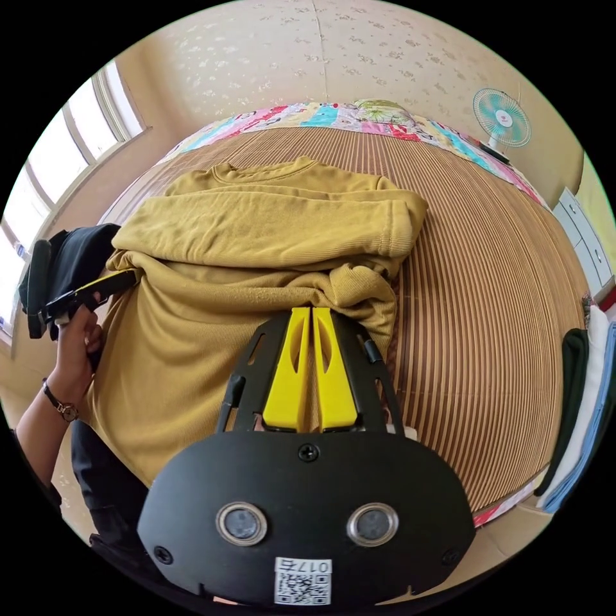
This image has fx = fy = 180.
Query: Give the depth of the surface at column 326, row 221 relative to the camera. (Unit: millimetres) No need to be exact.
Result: 201 mm
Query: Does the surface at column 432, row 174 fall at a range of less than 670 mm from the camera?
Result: yes
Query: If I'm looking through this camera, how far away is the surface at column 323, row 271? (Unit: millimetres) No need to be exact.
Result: 168 mm
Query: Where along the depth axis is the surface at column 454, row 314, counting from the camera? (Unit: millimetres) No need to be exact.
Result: 164 mm
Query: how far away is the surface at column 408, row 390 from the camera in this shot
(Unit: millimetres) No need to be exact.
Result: 142 mm
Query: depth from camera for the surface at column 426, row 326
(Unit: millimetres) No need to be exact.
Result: 163 mm
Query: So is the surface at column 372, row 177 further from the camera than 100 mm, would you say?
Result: yes
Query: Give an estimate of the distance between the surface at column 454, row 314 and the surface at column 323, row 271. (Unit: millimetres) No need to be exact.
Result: 159 mm
